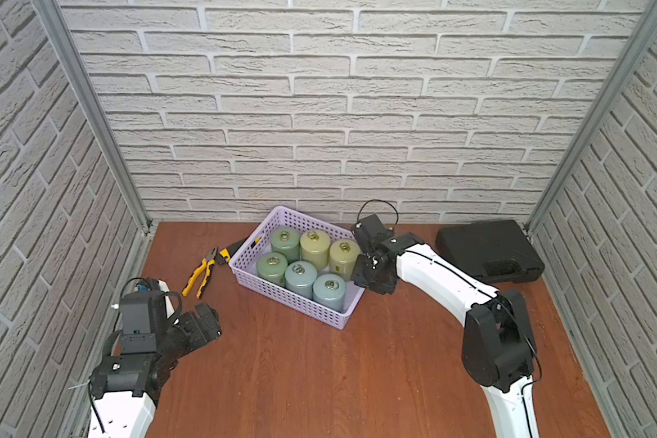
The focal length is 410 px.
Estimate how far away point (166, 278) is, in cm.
110.2
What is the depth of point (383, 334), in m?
1.002
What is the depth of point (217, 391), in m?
0.908
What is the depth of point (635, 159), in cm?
87.0
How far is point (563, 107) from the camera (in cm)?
97.6
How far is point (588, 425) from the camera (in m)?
0.866
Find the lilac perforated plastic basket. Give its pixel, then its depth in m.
(244, 262), 1.080 m
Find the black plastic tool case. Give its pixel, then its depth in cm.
(498, 252), 108.9 cm
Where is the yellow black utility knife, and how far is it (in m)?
(227, 253), 1.129 m
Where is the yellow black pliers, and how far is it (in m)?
(215, 257), 1.128 m
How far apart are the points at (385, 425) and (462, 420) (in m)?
0.167
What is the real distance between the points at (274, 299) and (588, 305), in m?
0.788
